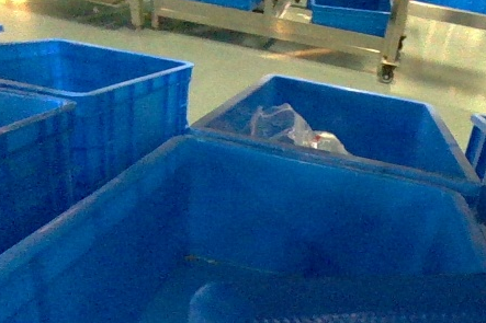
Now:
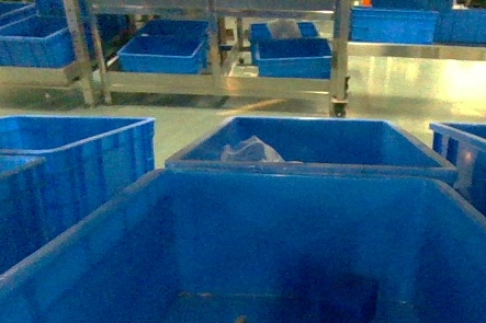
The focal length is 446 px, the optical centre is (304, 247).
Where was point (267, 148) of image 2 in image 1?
[297, 118]
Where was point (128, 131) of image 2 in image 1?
[164, 77]
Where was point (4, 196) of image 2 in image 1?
[32, 140]
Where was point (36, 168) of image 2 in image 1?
[66, 113]
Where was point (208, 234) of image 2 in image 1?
[222, 206]
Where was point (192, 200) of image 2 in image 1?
[211, 171]
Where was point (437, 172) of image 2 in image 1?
[458, 184]
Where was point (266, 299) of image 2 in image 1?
[268, 277]
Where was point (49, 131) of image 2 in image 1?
[89, 61]
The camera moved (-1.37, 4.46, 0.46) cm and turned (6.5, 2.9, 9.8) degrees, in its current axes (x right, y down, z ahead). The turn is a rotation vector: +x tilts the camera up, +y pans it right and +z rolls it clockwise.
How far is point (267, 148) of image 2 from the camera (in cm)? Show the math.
Same point in image 1: (297, 118)
Lens distortion: small
Without the rotation = (297, 118) rotated by (-6.5, -2.9, -9.8) degrees = (258, 176)
Disparity in y = 176 - 148 = 28 px
Pixels from centre = 176 - 247 = -71 px
Depth = (focal length * move down - pixels from centre * move ahead) / disparity = (446 * 4.46 - (-71) * 0.46) / 28 = (1989.16 - (-32.66)) / 28 = 2021.82 / 28 = 72.2 cm
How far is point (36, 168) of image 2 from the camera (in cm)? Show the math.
Same point in image 1: (66, 113)
Lens distortion: small
Without the rotation = (66, 113) rotated by (-6.5, -2.9, -9.8) degrees = (27, 207)
Disparity in y = 207 - 168 = 39 px
Pixels from centre = 207 - 247 = -40 px
Depth = (focal length * move down - pixels from centre * move ahead) / disparity = (446 * 4.46 - (-40) * 0.46) / 39 = (1989.16 - (-18.4)) / 39 = 2007.56 / 39 = 51.5 cm
